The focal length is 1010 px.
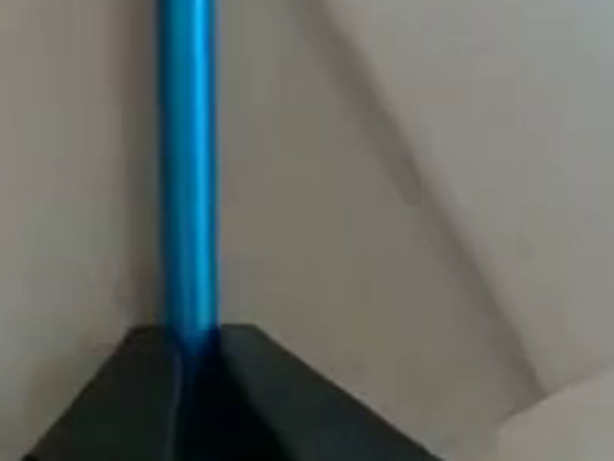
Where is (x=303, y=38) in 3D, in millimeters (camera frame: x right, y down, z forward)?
(-1, -21, 114)

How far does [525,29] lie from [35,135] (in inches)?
2.17

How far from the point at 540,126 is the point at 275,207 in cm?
3.0

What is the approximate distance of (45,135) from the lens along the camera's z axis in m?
0.109

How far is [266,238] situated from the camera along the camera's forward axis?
0.112 m

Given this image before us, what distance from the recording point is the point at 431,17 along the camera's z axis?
11.6 centimetres

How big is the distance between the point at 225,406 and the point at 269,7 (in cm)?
4.4

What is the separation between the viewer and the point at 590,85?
0.119 metres

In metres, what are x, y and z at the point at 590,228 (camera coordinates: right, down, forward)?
(0.030, 0.000, 0.118)

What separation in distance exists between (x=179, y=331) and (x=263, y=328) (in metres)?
0.011

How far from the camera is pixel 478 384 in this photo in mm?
115

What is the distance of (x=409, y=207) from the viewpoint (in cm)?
11.5

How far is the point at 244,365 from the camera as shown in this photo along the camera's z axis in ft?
0.322

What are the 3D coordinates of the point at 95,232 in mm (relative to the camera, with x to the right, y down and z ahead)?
(-23, 0, 110)

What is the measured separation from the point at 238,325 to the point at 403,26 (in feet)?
0.124

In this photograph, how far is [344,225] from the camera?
11.4 cm

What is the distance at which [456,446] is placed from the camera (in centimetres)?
11.5
